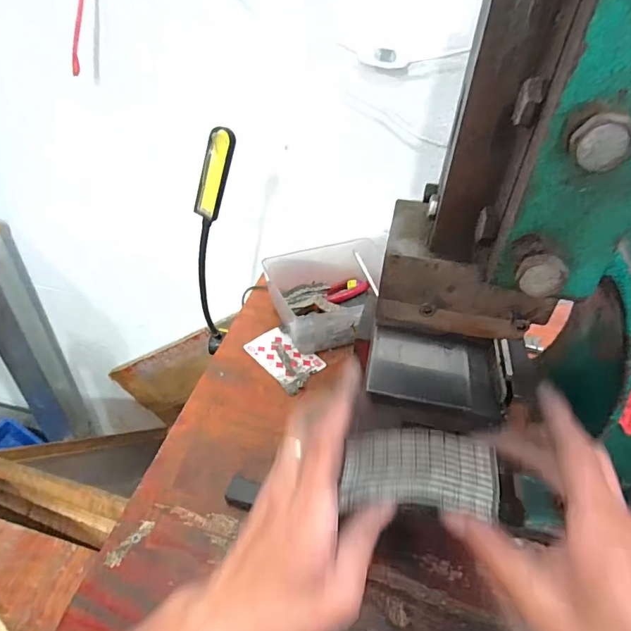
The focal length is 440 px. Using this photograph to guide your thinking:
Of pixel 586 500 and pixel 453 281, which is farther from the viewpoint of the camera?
pixel 453 281

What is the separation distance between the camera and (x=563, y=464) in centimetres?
21.3

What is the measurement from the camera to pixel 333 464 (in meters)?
0.207

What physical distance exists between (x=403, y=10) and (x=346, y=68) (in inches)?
2.96

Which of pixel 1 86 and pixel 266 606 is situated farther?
pixel 1 86

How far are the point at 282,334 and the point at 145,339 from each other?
53.5cm

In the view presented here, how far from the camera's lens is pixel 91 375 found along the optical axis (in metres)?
1.005

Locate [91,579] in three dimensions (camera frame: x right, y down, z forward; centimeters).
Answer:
(-16.5, 19.3, 31.7)

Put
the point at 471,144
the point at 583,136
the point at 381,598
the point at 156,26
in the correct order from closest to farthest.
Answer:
the point at 583,136
the point at 471,144
the point at 381,598
the point at 156,26

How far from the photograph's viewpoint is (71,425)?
3.469 feet

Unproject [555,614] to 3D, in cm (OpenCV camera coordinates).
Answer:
(10.2, 12.7, 19.4)

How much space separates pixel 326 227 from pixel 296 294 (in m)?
0.141

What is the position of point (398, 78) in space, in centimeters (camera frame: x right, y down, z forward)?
(8.5, -24.6, 45.7)

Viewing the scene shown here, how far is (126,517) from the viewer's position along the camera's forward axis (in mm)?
354

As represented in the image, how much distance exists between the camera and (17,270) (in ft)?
2.651

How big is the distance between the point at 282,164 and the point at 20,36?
38.9 cm

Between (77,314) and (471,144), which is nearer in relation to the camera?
(471,144)

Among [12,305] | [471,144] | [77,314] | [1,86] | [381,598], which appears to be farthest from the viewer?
[77,314]

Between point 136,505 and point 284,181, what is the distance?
1.440ft

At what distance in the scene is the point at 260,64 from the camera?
1.626 ft

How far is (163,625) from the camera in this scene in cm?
21.1

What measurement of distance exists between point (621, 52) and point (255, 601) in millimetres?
255

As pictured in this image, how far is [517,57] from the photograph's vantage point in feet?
0.654
